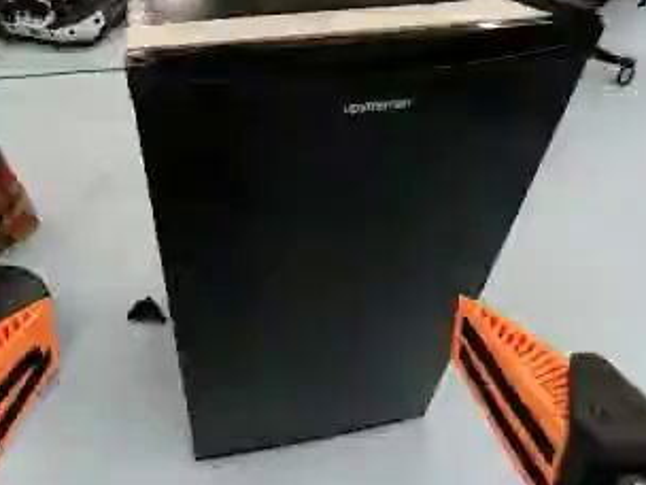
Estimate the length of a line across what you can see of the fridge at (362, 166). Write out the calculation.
Real size ≈ 45.1 cm
Edges: (151, 202), (554, 135)
Size in the image = √((554 − 151)² + (202 − 135)²) = 409 px
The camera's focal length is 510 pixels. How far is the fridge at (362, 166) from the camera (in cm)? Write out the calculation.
Distance = focal length × real size ÷ size in the image = 510 × 45.1 ÷ 409 = 56.2 cm
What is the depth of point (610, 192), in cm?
151.9
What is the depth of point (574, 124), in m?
1.80
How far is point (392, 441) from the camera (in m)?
0.97
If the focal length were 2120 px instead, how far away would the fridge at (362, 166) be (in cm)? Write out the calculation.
Distance = focal length × real size ÷ size in the image = 2120 × 45.1 ÷ 409 = 233.8 cm
